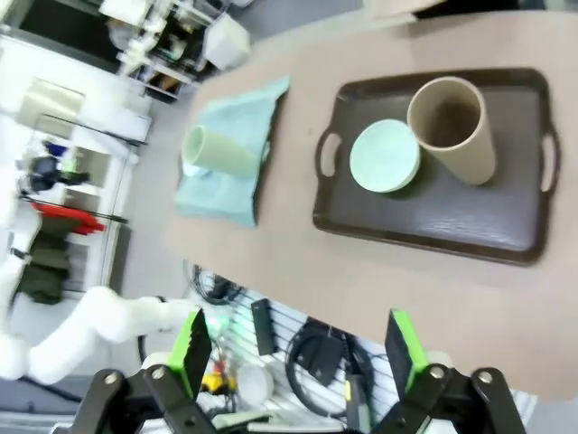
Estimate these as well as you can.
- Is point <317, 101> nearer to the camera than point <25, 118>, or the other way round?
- Point <317, 101>
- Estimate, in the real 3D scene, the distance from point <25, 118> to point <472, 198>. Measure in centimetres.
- 428.2 centimetres
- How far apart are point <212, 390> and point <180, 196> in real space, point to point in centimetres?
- 57.0 centimetres
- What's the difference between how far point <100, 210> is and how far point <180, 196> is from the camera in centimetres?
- 275.4 centimetres
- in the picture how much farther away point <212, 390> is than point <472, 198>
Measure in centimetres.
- 41.5 centimetres
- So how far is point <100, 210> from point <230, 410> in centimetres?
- 371.7 centimetres
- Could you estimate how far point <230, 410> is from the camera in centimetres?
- 83.2 centimetres
